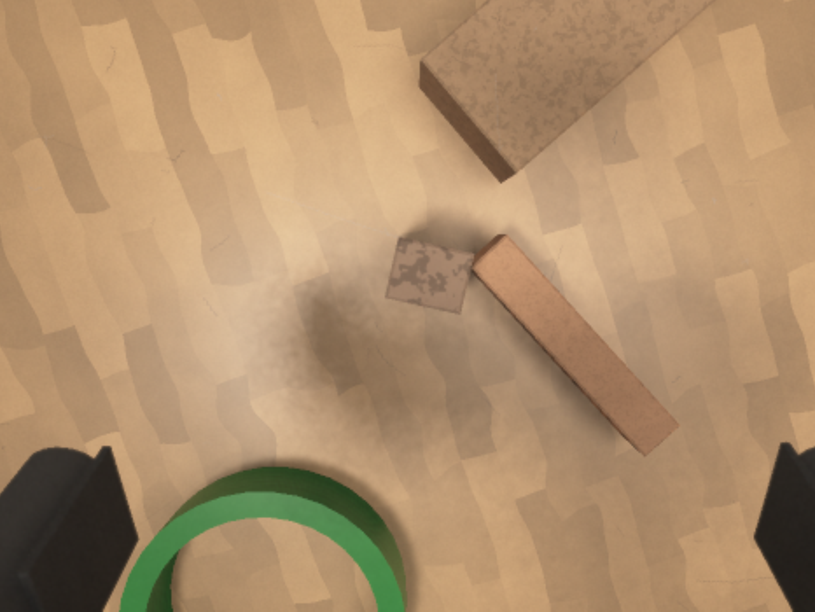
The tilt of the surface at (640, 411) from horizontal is 0°.
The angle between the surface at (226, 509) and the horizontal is 0°.
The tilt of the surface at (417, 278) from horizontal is 0°.
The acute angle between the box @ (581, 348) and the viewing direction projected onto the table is 46°.
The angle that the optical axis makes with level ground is 84°.
